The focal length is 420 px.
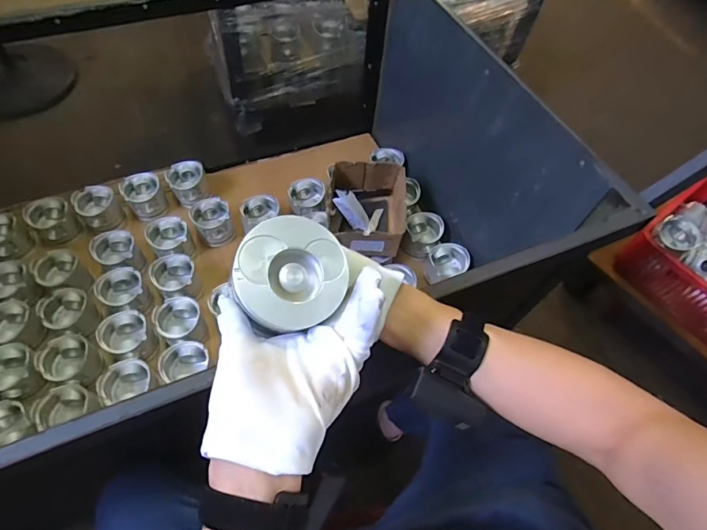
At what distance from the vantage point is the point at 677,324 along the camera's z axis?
1.116 m

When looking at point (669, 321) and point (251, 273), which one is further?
point (669, 321)

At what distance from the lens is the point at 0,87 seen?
1.574 metres

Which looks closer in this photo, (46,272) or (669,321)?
(46,272)

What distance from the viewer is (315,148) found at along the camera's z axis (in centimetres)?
126.7

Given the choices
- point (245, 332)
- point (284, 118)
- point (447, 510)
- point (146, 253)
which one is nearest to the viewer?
point (245, 332)

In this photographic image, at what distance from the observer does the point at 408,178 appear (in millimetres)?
1109

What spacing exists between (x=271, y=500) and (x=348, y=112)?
1.347m

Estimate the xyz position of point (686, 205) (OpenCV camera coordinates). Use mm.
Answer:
(963, -171, 1241)

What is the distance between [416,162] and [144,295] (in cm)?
72.9

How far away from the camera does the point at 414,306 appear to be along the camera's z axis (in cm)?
39.3

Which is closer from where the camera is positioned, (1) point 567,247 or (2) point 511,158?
(1) point 567,247

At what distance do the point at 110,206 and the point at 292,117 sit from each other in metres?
0.648

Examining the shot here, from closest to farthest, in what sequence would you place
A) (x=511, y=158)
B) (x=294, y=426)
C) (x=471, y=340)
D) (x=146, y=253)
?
(x=294, y=426)
(x=471, y=340)
(x=511, y=158)
(x=146, y=253)

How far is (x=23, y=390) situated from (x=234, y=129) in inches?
36.06

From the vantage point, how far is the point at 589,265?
1142 millimetres

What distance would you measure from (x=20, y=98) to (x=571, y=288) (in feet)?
6.812

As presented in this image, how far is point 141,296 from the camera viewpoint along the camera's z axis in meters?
0.893

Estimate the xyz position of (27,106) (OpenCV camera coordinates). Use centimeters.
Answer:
(-129.8, -62.9, 163.9)

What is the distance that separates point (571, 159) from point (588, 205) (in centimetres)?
7.4

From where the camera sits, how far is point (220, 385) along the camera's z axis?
283mm

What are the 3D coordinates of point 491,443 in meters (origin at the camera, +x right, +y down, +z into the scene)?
(0.153, 0.198, 0.470)

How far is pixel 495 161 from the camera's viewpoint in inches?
32.25
